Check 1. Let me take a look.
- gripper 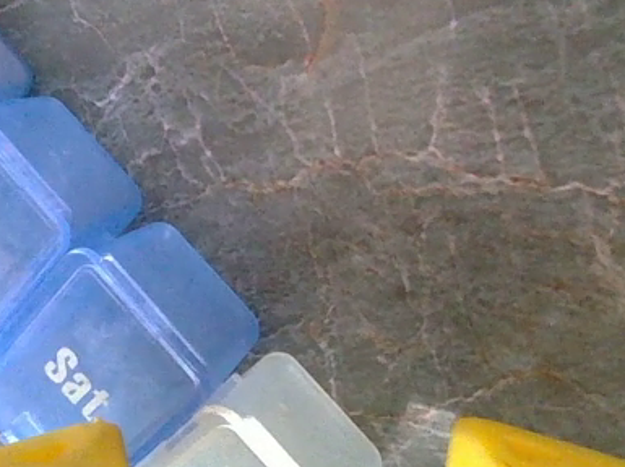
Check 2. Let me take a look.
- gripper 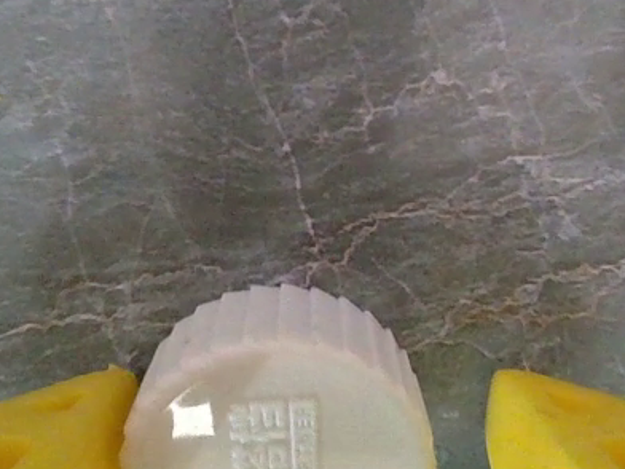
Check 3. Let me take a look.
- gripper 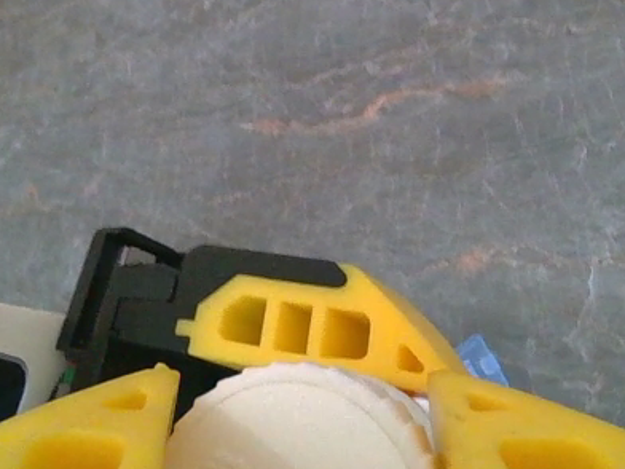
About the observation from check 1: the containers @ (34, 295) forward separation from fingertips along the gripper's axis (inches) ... 0.3
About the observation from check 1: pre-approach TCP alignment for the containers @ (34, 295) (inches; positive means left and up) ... [1.4, 0.8]
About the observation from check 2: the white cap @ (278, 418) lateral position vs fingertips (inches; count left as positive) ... 0.2
